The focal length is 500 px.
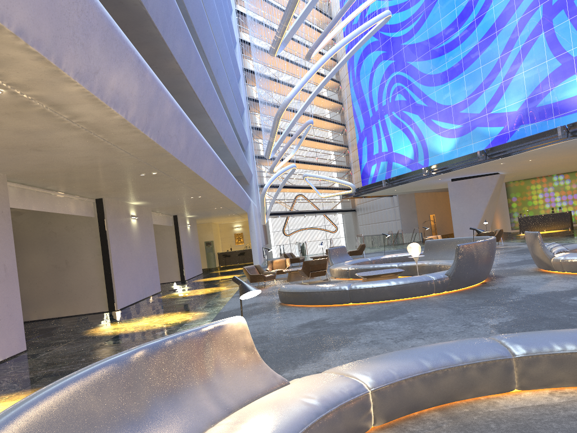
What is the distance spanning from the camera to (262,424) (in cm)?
310

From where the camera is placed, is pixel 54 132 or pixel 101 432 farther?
pixel 54 132

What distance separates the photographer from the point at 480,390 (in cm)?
414

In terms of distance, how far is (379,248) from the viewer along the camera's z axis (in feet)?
117

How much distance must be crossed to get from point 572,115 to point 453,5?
10.5 m

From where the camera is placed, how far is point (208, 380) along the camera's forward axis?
11.5ft

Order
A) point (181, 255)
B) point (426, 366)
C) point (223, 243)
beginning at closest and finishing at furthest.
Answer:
point (426, 366)
point (181, 255)
point (223, 243)

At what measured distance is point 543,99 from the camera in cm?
2302

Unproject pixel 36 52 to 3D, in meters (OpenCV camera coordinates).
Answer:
(-2.23, -1.60, 4.41)

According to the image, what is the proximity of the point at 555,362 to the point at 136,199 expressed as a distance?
14.8 metres

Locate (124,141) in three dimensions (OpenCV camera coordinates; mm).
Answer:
(-2687, -1515, 8197)

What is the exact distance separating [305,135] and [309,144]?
24.9 metres

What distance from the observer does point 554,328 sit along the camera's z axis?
6.34m

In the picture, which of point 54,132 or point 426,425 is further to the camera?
point 54,132

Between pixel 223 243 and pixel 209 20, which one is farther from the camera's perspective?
pixel 223 243

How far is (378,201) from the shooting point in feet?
168

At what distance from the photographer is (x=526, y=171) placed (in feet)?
107

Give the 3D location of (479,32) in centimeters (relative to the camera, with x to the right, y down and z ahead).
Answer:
(1011, -1063, 2640)

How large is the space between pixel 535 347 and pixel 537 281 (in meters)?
7.08

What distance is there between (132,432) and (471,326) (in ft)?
18.1

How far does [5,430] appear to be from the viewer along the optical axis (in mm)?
1923

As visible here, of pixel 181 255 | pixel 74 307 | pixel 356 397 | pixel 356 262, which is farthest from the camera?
pixel 181 255

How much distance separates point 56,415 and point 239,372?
1.63m
